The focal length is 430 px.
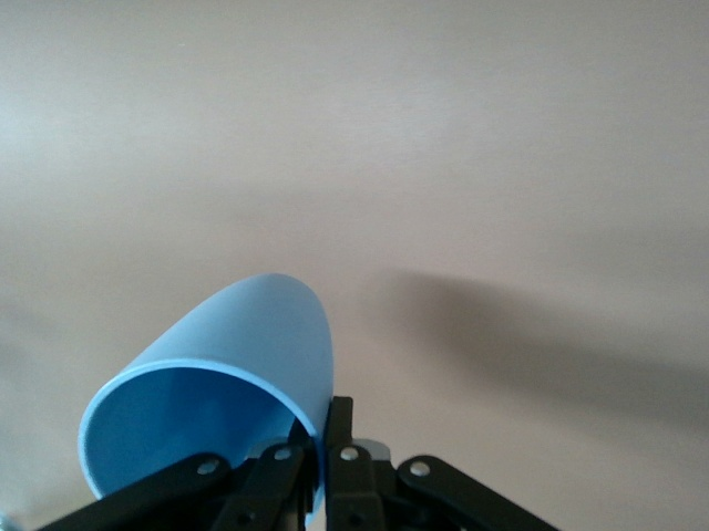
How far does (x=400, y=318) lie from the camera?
0.332m

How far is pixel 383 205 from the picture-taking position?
0.318 m

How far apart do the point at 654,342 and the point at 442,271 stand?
0.136m

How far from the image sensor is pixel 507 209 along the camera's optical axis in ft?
0.918

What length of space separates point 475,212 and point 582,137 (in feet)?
0.251

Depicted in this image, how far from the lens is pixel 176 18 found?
1.204 ft

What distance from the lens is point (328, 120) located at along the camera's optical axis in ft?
1.062

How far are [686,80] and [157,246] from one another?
0.443 m

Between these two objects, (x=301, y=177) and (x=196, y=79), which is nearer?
(x=301, y=177)

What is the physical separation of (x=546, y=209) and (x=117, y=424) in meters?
0.253

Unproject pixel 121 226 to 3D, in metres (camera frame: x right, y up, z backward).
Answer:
(-0.255, 0.044, -0.459)

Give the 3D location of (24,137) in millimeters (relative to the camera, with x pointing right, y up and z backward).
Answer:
(-396, 155, -506)

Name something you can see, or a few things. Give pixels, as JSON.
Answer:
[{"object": "cup", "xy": [223, 382]}]

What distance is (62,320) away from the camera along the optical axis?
554mm

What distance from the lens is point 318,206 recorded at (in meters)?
0.344

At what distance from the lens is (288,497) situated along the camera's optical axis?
0.327ft

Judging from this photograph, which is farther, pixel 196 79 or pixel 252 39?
pixel 196 79

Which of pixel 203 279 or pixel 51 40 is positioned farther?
pixel 51 40
